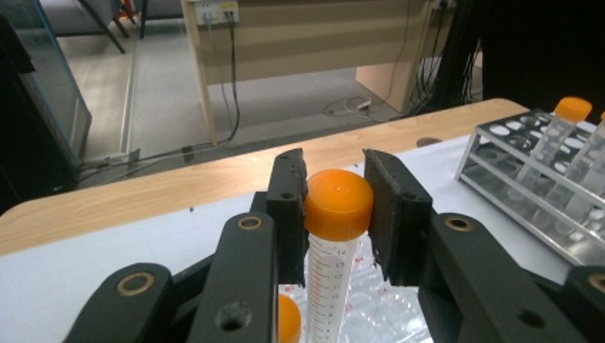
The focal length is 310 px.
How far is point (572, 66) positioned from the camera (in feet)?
3.271

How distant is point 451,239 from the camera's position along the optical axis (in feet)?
0.206

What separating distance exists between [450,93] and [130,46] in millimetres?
3043

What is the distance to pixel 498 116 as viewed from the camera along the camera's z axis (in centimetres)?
54.1

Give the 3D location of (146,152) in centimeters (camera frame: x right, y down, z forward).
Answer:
(-81.0, -10.1, 160.2)

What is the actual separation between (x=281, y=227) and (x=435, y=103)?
1.575m

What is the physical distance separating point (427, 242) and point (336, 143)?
1.297ft

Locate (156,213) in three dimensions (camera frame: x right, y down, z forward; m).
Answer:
(-0.164, 0.047, 0.346)

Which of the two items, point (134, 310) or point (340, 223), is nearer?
point (134, 310)

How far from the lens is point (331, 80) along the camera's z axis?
2366 millimetres

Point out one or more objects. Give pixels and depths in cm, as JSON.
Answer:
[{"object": "orange-capped tube", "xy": [333, 236], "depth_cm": 9.4}]

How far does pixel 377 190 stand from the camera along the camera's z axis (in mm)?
92

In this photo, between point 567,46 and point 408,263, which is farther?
point 567,46

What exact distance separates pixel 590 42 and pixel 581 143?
37.55 inches

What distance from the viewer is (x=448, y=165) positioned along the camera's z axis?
0.390 metres

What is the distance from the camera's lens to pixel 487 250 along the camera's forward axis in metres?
0.059

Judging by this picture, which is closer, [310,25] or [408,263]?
[408,263]

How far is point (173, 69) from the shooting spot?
2.564 m
